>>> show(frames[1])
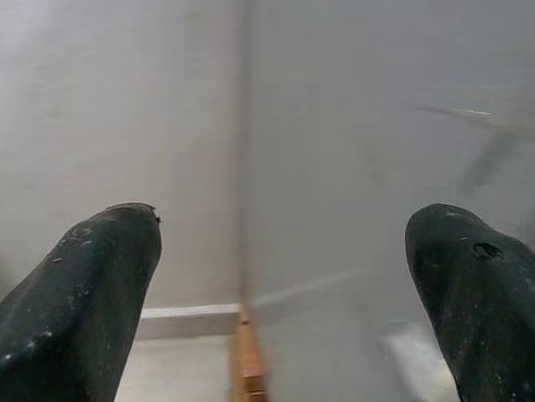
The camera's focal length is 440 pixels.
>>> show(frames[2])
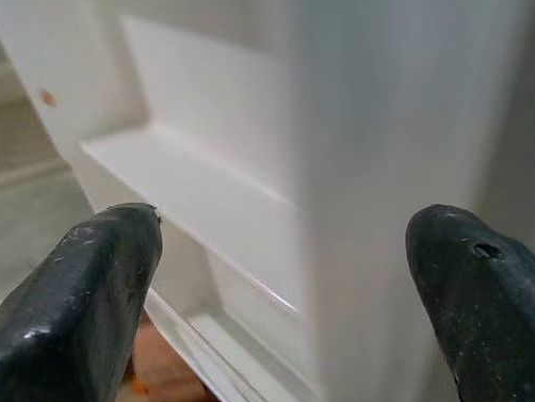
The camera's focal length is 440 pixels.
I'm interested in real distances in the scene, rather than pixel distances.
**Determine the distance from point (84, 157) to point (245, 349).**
31 centimetres

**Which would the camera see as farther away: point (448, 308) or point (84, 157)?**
Point (84, 157)

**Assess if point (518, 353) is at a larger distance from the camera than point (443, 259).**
No

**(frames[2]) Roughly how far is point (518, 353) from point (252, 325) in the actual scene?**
51 centimetres

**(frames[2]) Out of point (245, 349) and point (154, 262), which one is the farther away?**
Point (245, 349)

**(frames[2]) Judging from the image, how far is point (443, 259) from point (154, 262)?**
6 centimetres

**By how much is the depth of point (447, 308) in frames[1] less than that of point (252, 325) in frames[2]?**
47 centimetres

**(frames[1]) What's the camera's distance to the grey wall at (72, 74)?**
54 centimetres

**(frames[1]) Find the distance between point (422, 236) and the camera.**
10 centimetres

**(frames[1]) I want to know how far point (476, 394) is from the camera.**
7 centimetres

